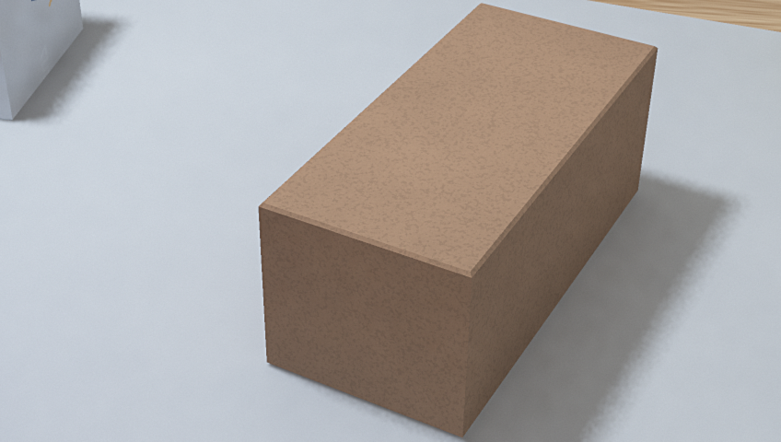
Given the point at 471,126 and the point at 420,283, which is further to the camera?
the point at 471,126

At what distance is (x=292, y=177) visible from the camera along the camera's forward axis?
1.047ft

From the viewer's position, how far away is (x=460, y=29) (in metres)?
0.380

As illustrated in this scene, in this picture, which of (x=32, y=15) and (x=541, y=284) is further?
(x=32, y=15)

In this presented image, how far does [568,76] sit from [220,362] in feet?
0.380

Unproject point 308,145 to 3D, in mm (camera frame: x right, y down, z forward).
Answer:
(-25, -23, 421)

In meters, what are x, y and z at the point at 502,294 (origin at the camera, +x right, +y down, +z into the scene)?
(0.025, 0.017, 0.313)

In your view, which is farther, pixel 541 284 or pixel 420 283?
pixel 541 284

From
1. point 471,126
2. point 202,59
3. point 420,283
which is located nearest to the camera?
point 420,283

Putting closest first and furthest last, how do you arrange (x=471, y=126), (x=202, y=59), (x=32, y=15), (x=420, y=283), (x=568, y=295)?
(x=420, y=283)
(x=471, y=126)
(x=568, y=295)
(x=32, y=15)
(x=202, y=59)

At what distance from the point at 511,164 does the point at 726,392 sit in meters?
0.076

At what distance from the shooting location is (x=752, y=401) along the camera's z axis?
330mm

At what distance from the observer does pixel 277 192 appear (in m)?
0.314

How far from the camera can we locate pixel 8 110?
42.7 cm

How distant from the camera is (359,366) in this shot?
322 mm

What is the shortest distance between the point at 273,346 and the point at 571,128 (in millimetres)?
90

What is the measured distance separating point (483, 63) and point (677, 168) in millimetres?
82

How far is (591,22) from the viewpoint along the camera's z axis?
0.488 m

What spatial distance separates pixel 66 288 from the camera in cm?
36.2

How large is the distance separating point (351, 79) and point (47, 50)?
100 mm

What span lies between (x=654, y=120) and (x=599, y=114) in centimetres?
9.6

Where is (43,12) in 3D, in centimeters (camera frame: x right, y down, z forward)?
(-11.2, -6.7, 44.3)

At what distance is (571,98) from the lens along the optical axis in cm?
35.0
